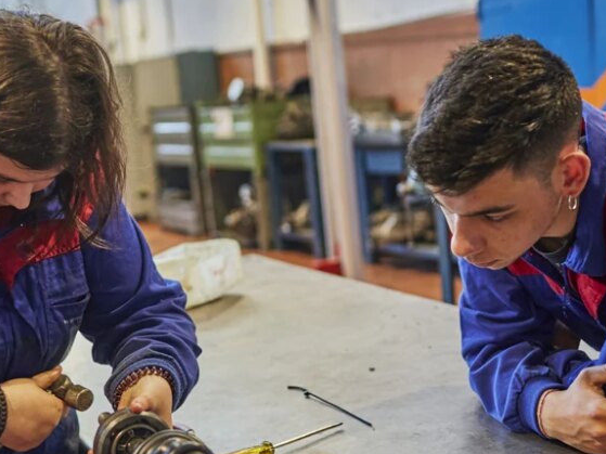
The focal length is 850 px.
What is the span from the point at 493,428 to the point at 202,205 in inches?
162

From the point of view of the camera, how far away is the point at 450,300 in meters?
3.09

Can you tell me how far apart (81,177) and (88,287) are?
0.17 metres

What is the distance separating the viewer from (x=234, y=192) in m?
5.19

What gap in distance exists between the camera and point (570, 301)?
1.16 meters

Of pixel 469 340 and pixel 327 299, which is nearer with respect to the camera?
pixel 469 340

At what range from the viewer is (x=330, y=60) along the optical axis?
264 cm

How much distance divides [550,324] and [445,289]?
1916 millimetres

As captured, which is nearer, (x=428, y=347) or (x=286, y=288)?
(x=428, y=347)

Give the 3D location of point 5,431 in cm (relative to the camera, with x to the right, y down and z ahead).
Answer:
(-35, 24, 98)

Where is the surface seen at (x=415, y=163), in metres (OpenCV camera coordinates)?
(0.13, -0.07, 0.98)

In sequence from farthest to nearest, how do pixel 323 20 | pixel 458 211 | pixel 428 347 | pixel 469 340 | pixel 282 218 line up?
1. pixel 282 218
2. pixel 323 20
3. pixel 428 347
4. pixel 469 340
5. pixel 458 211

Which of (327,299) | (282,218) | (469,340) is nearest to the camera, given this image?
(469,340)

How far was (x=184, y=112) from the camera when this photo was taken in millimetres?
5101

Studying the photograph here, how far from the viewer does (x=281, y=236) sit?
4.59m

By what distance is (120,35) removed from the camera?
6.68m

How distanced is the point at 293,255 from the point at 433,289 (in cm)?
114

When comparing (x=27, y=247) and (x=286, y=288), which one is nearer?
(x=27, y=247)

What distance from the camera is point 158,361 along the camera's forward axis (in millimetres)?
1117

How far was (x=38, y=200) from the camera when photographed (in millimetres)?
1040

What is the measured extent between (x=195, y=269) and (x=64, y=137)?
40.6 inches

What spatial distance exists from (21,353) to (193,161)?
413 cm

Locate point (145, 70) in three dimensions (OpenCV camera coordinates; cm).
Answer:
(-107, -107, 576)
